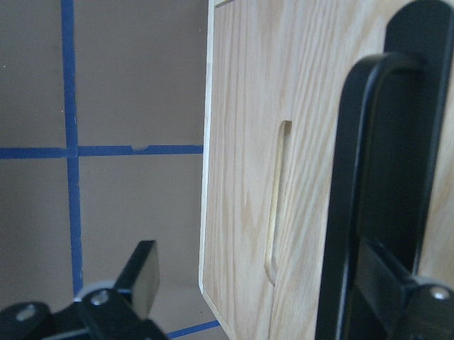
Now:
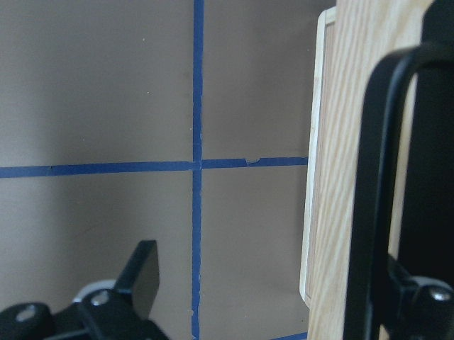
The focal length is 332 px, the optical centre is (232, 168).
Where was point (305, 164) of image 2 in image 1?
[200, 153]
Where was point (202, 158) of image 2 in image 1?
[78, 144]
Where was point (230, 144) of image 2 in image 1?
[112, 129]
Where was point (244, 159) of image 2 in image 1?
[129, 146]
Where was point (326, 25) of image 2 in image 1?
[215, 6]
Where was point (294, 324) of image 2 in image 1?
[191, 316]
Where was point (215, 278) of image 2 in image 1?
[100, 274]
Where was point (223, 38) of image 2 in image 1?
[99, 10]
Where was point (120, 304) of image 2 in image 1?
on the gripper
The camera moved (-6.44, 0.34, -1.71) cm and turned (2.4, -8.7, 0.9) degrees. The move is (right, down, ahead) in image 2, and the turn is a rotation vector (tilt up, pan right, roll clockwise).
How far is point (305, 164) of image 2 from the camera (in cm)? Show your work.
Same point in image 1: (200, 153)
Lens distortion: small
Without the rotation = (200, 153) rotated by (-2.4, 8.7, -0.9) degrees = (250, 167)
Shift in x = 250 − 305 = -55 px
Pixels from centre = 250 − 232 = 18 px
Depth = (focal length × move right − pixels from centre × move ahead) ÷ shift = (332 × (-6.44) − 18 × (-1.71)) ÷ (-55) = (-2138.08 − (-30.78)) ÷ (-55) = -2107.3 ÷ (-55) = 38.3 cm
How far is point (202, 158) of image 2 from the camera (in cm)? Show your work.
Same point in image 1: (78, 144)
Lens distortion: small
Without the rotation = (78, 144) rotated by (-2.4, 8.7, -0.9) degrees = (136, 161)
Shift in x = 136 − 202 = -66 px
Pixels from centre = 136 − 232 = -96 px
Depth = (focal length × move right − pixels from centre × move ahead) ÷ shift = (332 × (-6.44) − (-96) × (-1.71)) ÷ (-66) = (-2138.08 − 164.16) ÷ (-66) = -2302.24 ÷ (-66) = 34.9 cm
